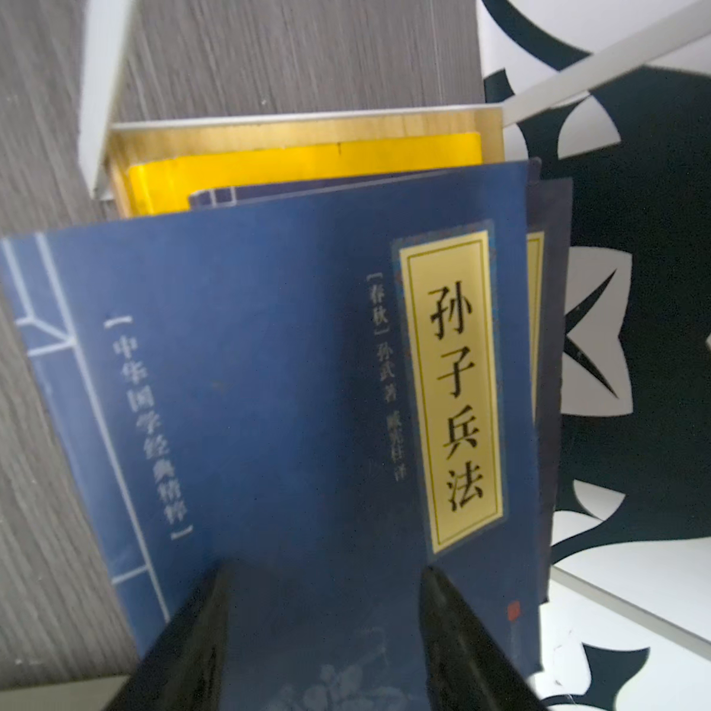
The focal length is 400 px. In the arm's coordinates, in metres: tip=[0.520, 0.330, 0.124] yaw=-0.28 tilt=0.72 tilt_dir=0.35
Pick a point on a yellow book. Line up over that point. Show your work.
Yellow book: at (162, 183)
Going straight down, the gripper lands at: (306, 569)
Gap right in the image ≈ -0.023 m
Gap up in the image ≈ 0.095 m
Image right, in the arm's axes = (cos(yaw), sin(yaw)) = (cos(-0.28), sin(-0.28)) = (0.961, -0.276)
Image up, in the arm's axes = (-sin(yaw), cos(yaw)) = (0.276, 0.961)
Move = gap right · image right + gap up · image up = -0.023 · (0.961, -0.276) + 0.095 · (0.276, 0.961) = (0.004, 0.098) m
New position = tip + move = (0.520, 0.330) + (0.004, 0.098) = (0.524, 0.428) m
Distance to move = √(0.004² + 0.098²) = 0.098 m
Lined up already (within 0.02 m)? 0.098 ≥ 0.02, so no
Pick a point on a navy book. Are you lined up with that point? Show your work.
Navy book: at (280, 356)
Going straight down, the gripper lands at: (306, 569)
Gap right in the image ≈ -0.007 m
Gap up in the image ≈ 0.051 m
Image right, in the arm's axes = (cos(yaw), sin(yaw)) = (cos(-0.28), sin(-0.28)) = (0.961, -0.276)
Image up, in the arm's axes = (-sin(yaw), cos(yaw)) = (0.276, 0.961)
Move = gap right · image right + gap up · image up = -0.007 · (0.961, -0.276) + 0.051 · (0.276, 0.961) = (0.007, 0.051) m
New position = tip + move = (0.520, 0.330) + (0.007, 0.051) = (0.527, 0.381) m
Distance to move = √(0.007² + 0.051²) = 0.051 m
Lined up (within 0.02 m)? 0.051 ≥ 0.02, so no
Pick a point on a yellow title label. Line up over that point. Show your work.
Yellow title label: at (446, 275)
Going straight down, the gripper lands at: (306, 569)
Gap right in the image ≈ 0.039 m
Gap up in the image ≈ 0.071 m
Image right, in the arm's axes = (cos(yaw), sin(yaw)) = (cos(-0.28), sin(-0.28)) = (0.961, -0.276)
Image up, in the arm's axes = (-sin(yaw), cos(yaw)) = (0.276, 0.961)
Move = gap right · image right + gap up · image up = 0.039 · (0.961, -0.276) + 0.071 · (0.276, 0.961) = (0.057, 0.057) m
New position = tip + move = (0.520, 0.330) + (0.057, 0.057) = (0.577, 0.387) m
Distance to move = √(0.057² + 0.057²) = 0.081 m
Lined up already (within 0.02 m)? 0.081 ≥ 0.02, so no
